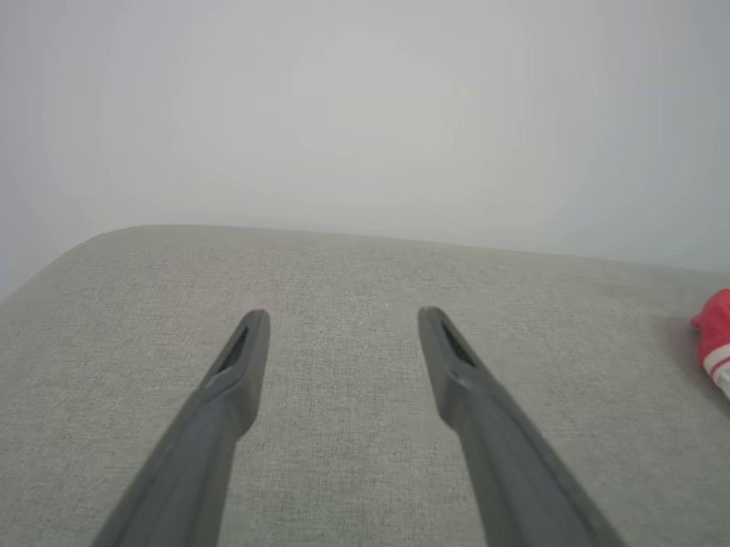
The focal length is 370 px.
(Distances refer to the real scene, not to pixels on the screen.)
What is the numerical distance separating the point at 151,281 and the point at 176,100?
29.3 cm

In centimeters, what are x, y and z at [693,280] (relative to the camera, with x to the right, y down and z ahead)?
(37.4, 0.8, 44.1)

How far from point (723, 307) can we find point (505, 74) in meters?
0.36

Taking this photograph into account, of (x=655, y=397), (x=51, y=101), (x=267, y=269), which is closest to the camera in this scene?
(x=655, y=397)

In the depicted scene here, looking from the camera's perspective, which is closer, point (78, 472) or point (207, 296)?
point (78, 472)

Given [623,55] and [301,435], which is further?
[623,55]

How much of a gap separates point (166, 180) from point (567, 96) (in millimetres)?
585

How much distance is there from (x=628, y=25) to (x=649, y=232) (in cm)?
33.0

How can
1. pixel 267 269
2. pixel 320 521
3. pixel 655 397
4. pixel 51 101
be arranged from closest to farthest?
pixel 320 521
pixel 655 397
pixel 267 269
pixel 51 101

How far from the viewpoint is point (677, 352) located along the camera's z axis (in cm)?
31.0

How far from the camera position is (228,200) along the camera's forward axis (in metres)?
0.56

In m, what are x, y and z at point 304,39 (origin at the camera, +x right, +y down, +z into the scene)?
(-0.075, -0.288, 0.449)

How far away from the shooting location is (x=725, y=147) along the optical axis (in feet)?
1.90

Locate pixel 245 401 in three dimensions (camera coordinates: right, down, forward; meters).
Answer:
(-0.026, 0.027, 0.080)

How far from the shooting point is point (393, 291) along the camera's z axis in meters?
0.34

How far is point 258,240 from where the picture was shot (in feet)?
1.37

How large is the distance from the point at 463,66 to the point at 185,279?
423 mm

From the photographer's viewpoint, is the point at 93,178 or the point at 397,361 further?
the point at 93,178

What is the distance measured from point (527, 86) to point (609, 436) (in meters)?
0.44

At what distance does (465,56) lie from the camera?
18.63 inches

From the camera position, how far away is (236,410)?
0.255 feet

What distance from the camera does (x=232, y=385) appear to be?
7.7cm

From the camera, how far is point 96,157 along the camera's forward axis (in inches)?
20.75
